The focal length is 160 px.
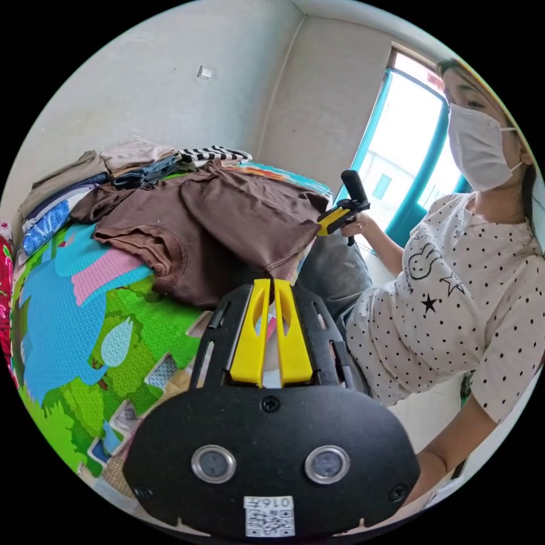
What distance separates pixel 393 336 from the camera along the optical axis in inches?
12.95

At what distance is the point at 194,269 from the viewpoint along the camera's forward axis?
0.288 m

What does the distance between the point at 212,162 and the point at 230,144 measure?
3.484 feet

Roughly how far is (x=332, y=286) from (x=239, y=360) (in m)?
0.655

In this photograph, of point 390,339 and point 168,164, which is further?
point 168,164

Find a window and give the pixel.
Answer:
(401, 153)

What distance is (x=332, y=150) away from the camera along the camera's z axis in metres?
1.670

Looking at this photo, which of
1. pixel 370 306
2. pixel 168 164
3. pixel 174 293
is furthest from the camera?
pixel 168 164

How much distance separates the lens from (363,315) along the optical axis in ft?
1.489

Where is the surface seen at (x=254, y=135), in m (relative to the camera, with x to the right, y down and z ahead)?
(-0.276, -1.961, 1.682)

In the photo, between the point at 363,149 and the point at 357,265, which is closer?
the point at 357,265

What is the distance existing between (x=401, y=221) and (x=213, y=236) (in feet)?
8.454

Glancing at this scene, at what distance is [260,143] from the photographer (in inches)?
74.69

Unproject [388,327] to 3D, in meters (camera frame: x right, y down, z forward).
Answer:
(0.304, 0.132, 0.352)

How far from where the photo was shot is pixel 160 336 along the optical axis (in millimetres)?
198

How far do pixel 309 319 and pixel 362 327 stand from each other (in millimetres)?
448

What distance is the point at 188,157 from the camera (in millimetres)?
713

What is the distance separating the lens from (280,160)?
1996 mm
